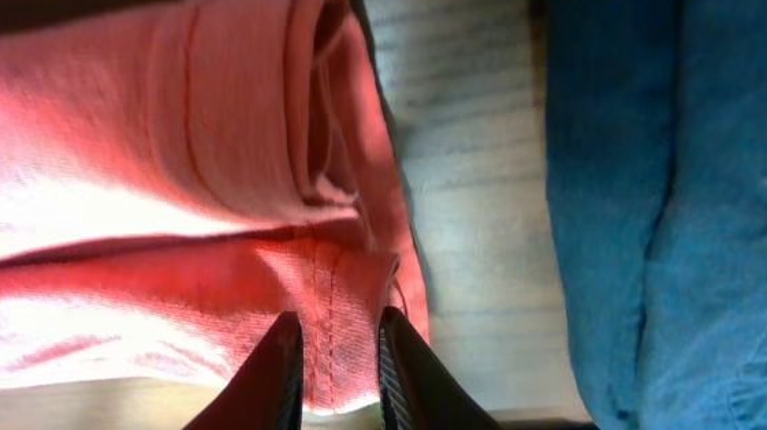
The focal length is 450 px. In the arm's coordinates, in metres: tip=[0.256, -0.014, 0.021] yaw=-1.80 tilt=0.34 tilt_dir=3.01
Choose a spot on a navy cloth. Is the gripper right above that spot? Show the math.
Navy cloth: pixel (662, 109)
Where the gripper would land: (336, 345)
Offset right in the image ~ 0.046 m
Offset up in the image ~ 0.056 m
Image right, in the arm's axes = (cos(yaw), sin(yaw)) = (cos(-1.80), sin(-1.80)) = (-0.227, -0.974)
Image up, in the arm's axes = (-sin(yaw), cos(yaw)) = (0.974, -0.227)
Move = offset right * image right + offset up * image up = 0.046 * (-0.227, -0.974) + 0.056 * (0.974, -0.227) = (0.044, -0.058) m
Target = tip + move = (0.256, -0.014) + (0.044, -0.058) = (0.300, -0.072) m
Distance to move = sqrt(0.044**2 + (-0.058)**2) = 0.073 m
Lined up (within 0.02 m)? 0.073 >= 0.02, so no
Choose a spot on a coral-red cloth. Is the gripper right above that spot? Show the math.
Coral-red cloth: pixel (155, 202)
Where the gripper would land: (336, 345)
Offset right in the image ~ -0.026 m
Offset up in the image ~ 0.044 m
Image right, in the arm's axes = (cos(yaw), sin(yaw)) = (cos(-1.80), sin(-1.80)) = (-0.227, -0.974)
Image up, in the arm's axes = (-sin(yaw), cos(yaw)) = (0.974, -0.227)
Move = offset right * image right + offset up * image up = -0.026 * (-0.227, -0.974) + 0.044 * (0.974, -0.227) = (0.049, 0.015) m
Target = tip + move = (0.256, -0.014) + (0.049, 0.015) = (0.305, 0.001) m
Distance to move = sqrt(0.049**2 + 0.015**2) = 0.051 m
Lined up (within 0.02 m)? 0.051 >= 0.02, so no
